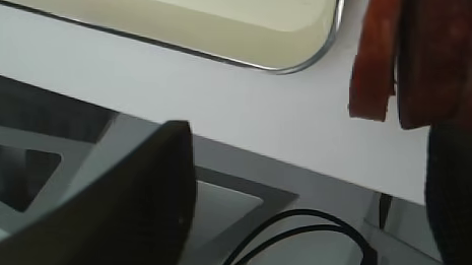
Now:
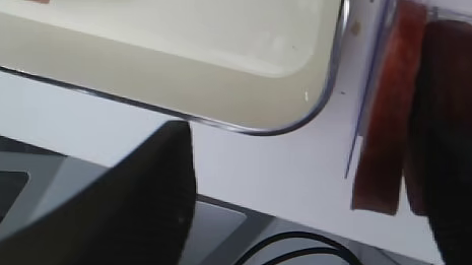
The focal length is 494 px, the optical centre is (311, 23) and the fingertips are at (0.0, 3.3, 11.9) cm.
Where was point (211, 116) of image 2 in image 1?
[235, 58]
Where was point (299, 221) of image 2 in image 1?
[309, 166]
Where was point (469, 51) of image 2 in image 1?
out of view
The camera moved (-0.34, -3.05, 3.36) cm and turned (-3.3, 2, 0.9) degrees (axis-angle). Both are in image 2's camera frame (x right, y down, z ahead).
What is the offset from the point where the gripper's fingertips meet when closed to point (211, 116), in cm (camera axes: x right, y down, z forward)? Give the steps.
Same point in image 1: (235, 58)
Lens distortion: small
With the camera's turn undone = (235, 58) rotated by (3.3, -2, -0.9) degrees = (218, 31)
Disparity in y = 31 - 116 = -85 px
Pixels from centre = 31 - 23 = 8 px
Depth = (focal length · move down - pixels from centre · move ahead) / disparity = (494 · (-3.05) - 8 · 3.36) / (-85) = (-1506.7 - 26.88) / (-85) = -1533.58 / (-85) = 18.0 cm
Right of the camera = (x - centre x) · depth / focal length = (211 - 311) · 18.0 / 494 = -3.6 cm
Down from the camera = (y - centre y) · depth / focal length = (116 - 23) · 18.0 / 494 = 3.4 cm
From the fingertips = (right, down, depth) - fingertips = (-3.6, 3.4, 18.0) - (0.0, 3.3, 11.9) = (-3.6, 0.1, 6.1) cm
Between the fingers? no
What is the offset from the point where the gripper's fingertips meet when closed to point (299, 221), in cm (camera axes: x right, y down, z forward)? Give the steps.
Same point in image 1: (309, 166)
Lens distortion: small
With the camera's turn undone = (309, 166) rotated by (3.3, -2, -0.9) degrees = (294, 136)
Disparity in y = 136 - 221 = -85 px
Pixels from centre = 136 - 23 = 113 px
Depth = (focal length · move down - pixels from centre · move ahead) / disparity = (494 · (-3.05) - 113 · 3.36) / (-85) = (-1506.7 - 379.68) / (-85) = -1886.38 / (-85) = 22.2 cm
Right of the camera = (x - centre x) · depth / focal length = (299 - 311) · 22.2 / 494 = -0.5 cm
Down from the camera = (y - centre y) · depth / focal length = (221 - 23) · 22.2 / 494 = 8.9 cm
From the fingertips = (right, down, depth) - fingertips = (-0.5, 8.9, 22.2) - (0.0, 3.3, 11.9) = (-0.5, 5.6, 10.3) cm
Between the fingers? no
